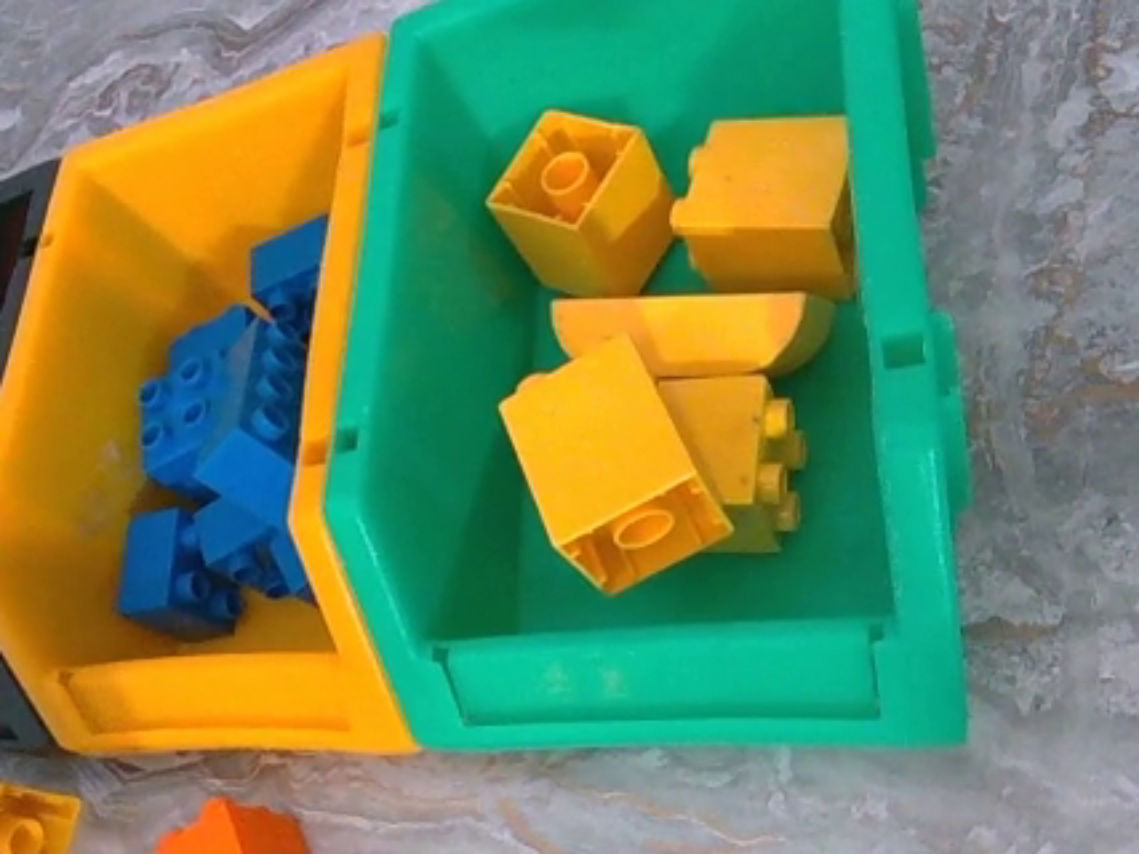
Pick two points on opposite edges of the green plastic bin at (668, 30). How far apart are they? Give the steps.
Physical size ≈ 12.3 cm
Edges: (350, 336), (950, 336)
Size in the image = 950 − 350 = 600 px
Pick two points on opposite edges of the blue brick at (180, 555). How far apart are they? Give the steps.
Physical size ≈ 3.9 cm
Edges: (180, 511), (180, 639)
Size in the image = 639 − 511 = 128 px
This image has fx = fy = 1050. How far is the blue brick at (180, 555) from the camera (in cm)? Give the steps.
Depth = focal length × physical size / size in the image = 1050 × 3.9 / 128 = 32.0 cm
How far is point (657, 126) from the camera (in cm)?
28.1
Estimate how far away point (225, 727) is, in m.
0.273
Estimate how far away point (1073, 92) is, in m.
0.259
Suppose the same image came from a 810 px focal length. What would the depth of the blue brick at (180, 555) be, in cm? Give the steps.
Depth = focal length × physical size / size in the image = 810 × 3.9 / 128 = 24.7 cm
